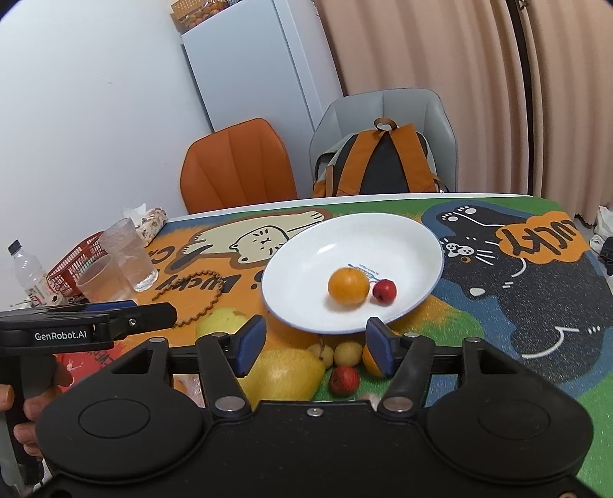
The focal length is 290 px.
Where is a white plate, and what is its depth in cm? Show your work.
Position in the image: (394, 248)
Edge pixels: (264, 301), (440, 244)
Apparent size = √((440 − 264)² + (301 − 244)²) = 185 px
Real size ≈ 20.1 cm
Depth = focal length × real size / apparent size = 290 × 20.1 / 185 = 31.5 cm
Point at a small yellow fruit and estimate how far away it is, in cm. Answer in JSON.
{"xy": [348, 353], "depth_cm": 23.6}
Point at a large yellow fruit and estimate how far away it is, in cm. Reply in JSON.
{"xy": [282, 374], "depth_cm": 20.0}
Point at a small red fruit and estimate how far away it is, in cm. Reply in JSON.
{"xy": [343, 382], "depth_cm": 21.4}
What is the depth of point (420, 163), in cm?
66.7
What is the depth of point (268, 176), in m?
1.112
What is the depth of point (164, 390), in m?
0.056
